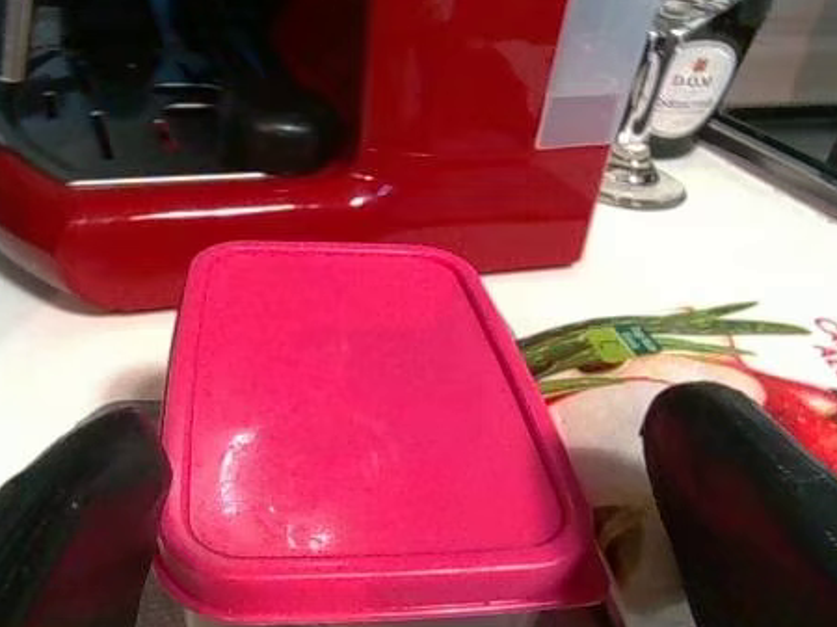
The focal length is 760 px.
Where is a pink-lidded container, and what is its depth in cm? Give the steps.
Pixel: (374, 516)
Edge pixels: (164, 512), (588, 512)
Size in the image = 588 - 164 = 424 px
True size: about 5.6 cm
Distance from the camera = focal length * true size / size in the image = 760 * 5.6 / 424 = 10.0 cm
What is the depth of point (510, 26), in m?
0.246
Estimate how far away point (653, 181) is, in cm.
38.9
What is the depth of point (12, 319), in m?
0.261
